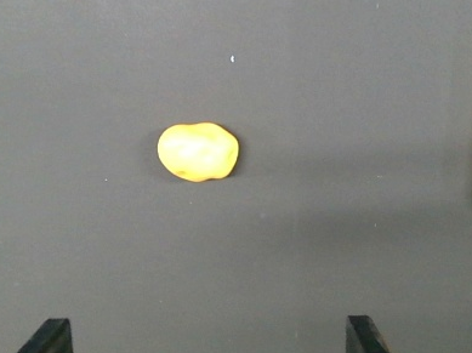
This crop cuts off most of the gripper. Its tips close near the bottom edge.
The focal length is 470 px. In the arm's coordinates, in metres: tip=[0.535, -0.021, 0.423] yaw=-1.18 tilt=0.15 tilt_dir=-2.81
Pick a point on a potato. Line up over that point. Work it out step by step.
Potato: pixel (198, 151)
Where the gripper would land: (233, 144)
Gap right in the image ≈ -0.039 m
Gap up in the image ≈ -0.003 m
Image right, in the arm's axes = (cos(yaw), sin(yaw)) = (cos(-1.18), sin(-1.18)) = (0.381, -0.925)
Image up, in the arm's axes = (-sin(yaw), cos(yaw)) = (0.925, 0.381)
Move = gap right * image right + gap up * image up = -0.039 * (0.381, -0.925) + (-0.003) * (0.925, 0.381) = (-0.018, 0.035) m
New position = tip + move = (0.535, -0.021) + (-0.018, 0.035) = (0.517, 0.014) m
Distance to move = sqrt((-0.018)^2 + 0.035^2) = 0.039 m
Lined up before the move (within 0.02 m)? 0.039 >= 0.02, so no
